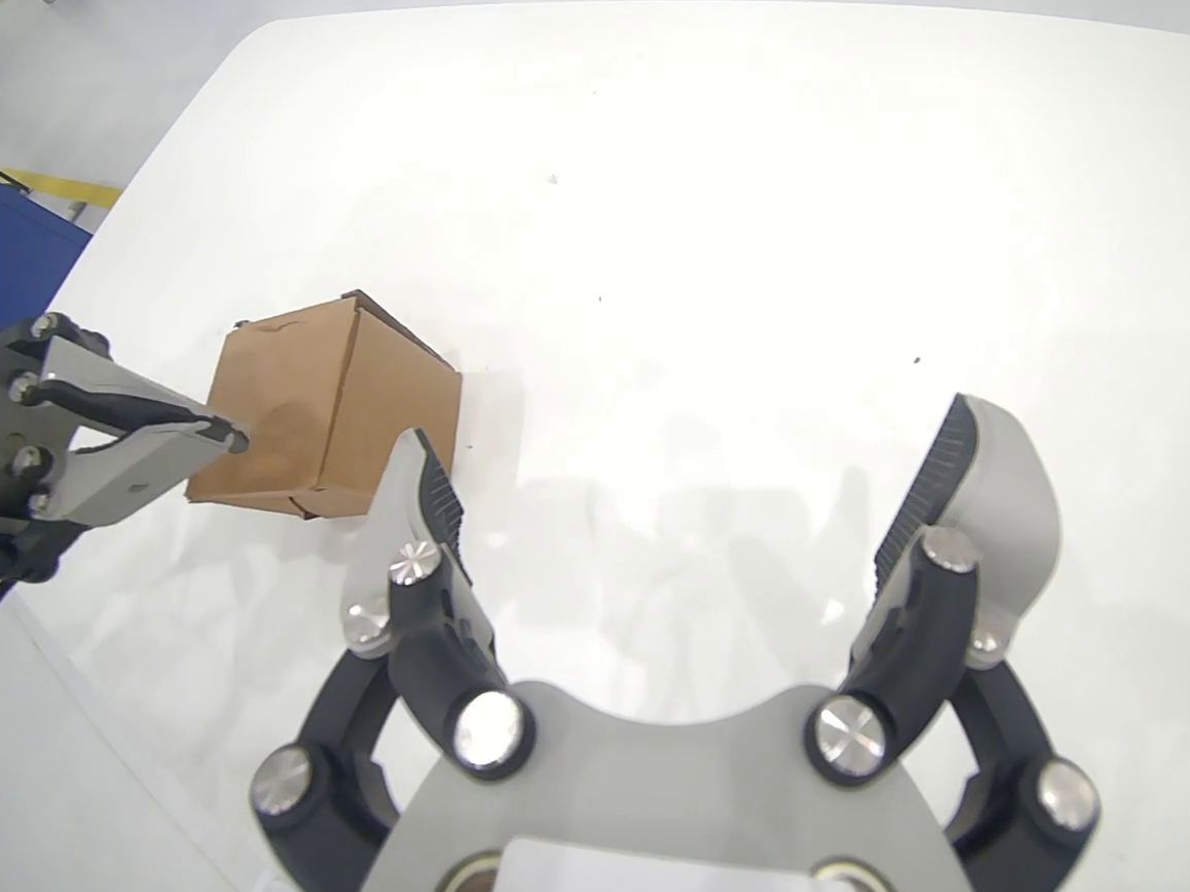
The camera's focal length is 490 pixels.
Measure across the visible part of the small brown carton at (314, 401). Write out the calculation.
Physical size ≈ 11.7 cm
Edge pixels: (211, 387), (457, 422)
Apparent size = √((457 − 211)² + (422 − 387)²) = 248 px
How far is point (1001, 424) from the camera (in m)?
0.084
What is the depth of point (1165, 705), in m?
0.171
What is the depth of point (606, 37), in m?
0.374
